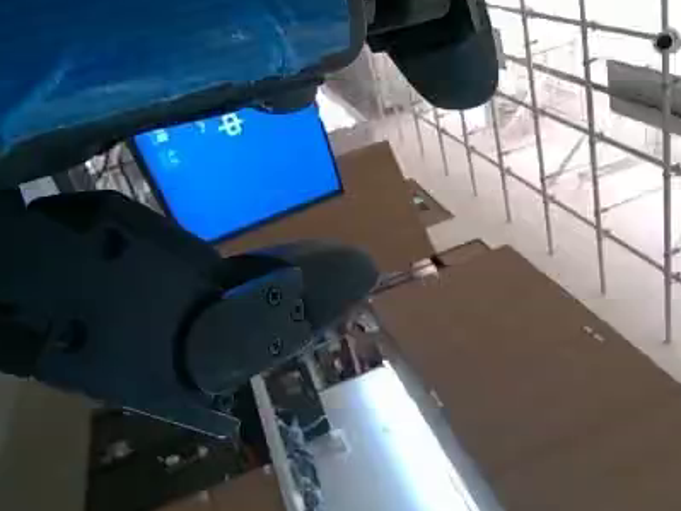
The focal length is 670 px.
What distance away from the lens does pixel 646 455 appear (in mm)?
2233

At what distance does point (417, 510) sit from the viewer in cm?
248.1

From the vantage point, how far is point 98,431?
10.104ft

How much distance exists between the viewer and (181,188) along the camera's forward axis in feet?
4.455

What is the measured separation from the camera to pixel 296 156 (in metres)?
1.436

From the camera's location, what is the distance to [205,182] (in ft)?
4.506

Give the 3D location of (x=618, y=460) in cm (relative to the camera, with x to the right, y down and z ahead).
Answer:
(94.9, 69.9, 224.4)

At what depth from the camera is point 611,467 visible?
2.225m

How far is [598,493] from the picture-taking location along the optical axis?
2157 mm

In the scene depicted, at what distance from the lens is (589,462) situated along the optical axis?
2264mm
